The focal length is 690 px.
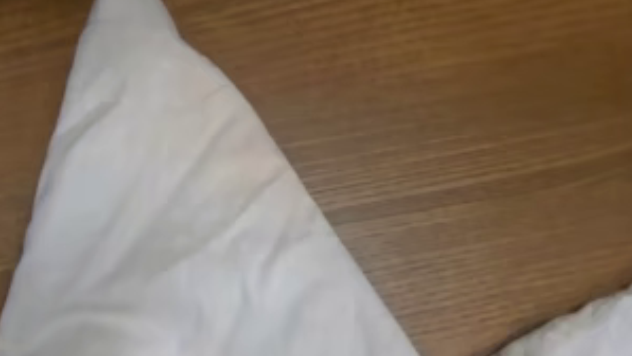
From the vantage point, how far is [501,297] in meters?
0.431

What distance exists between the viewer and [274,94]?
0.440m

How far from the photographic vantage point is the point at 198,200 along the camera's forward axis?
0.379 m

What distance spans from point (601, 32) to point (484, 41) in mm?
95

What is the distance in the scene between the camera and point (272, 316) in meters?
0.380

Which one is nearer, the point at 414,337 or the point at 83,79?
the point at 83,79

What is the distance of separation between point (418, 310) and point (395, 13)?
20.1 centimetres

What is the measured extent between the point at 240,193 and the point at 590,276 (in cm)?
23.9

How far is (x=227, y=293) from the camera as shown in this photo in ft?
1.235

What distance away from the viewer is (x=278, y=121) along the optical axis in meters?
0.434

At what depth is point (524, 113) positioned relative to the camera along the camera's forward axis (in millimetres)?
478

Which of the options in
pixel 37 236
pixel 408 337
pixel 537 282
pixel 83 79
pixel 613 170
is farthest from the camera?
pixel 613 170

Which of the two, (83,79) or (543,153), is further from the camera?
(543,153)

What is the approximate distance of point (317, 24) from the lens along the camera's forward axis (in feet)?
1.516

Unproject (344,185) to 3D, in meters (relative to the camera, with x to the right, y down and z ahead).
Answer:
(0.018, 0.005, 0.432)

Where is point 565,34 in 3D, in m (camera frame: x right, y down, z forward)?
(0.178, -0.101, 0.506)

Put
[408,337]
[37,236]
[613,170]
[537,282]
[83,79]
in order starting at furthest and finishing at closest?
1. [613,170]
2. [537,282]
3. [408,337]
4. [83,79]
5. [37,236]

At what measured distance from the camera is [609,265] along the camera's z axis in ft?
1.498

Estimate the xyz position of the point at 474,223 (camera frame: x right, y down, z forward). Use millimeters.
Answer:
(101, 30, 443)

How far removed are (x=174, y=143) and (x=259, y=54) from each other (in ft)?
0.316

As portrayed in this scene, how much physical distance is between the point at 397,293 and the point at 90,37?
23.1 centimetres

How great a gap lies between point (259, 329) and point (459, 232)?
0.145 metres

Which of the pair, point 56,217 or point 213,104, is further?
point 213,104
